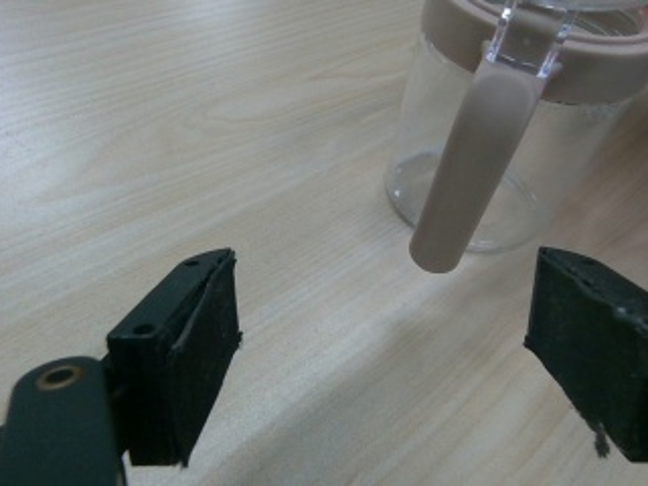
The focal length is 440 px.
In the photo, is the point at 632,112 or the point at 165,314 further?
the point at 632,112

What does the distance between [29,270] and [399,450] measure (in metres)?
0.145

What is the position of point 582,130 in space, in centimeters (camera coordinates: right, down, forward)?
(8.5, -3.7, 13.9)

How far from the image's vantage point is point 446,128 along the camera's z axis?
15.2 cm

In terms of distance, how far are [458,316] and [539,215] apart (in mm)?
55

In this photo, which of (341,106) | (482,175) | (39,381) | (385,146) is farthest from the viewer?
(341,106)

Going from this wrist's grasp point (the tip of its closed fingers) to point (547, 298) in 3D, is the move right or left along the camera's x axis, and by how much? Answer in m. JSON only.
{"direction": "right", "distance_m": 0.030}

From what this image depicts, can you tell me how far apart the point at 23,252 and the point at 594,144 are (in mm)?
215

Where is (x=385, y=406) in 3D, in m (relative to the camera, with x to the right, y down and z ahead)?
(0.020, 0.053, 0.143)

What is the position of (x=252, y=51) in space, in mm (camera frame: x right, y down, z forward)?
(-46, -123, 284)

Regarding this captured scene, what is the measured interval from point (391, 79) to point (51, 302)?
0.220m

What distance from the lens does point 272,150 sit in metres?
0.222

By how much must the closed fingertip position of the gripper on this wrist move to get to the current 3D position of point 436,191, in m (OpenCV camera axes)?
(0.017, -0.023, 0.018)

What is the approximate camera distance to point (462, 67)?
135 mm

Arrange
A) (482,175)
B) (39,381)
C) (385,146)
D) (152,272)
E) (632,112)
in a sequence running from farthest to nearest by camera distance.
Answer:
(632,112) → (385,146) → (152,272) → (482,175) → (39,381)

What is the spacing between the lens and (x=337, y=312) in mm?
164

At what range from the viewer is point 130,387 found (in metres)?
0.068

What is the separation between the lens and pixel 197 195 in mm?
198

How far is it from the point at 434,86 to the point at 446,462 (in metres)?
0.124

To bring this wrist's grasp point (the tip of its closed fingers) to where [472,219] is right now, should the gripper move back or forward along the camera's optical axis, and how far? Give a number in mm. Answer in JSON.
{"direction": "forward", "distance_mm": 18}

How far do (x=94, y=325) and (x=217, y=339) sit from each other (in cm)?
8.9

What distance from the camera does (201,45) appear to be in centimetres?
28.3

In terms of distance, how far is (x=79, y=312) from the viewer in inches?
6.17

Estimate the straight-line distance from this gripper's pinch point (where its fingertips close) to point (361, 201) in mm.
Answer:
95

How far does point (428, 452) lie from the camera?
13.4 centimetres

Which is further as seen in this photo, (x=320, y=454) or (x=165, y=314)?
(x=320, y=454)
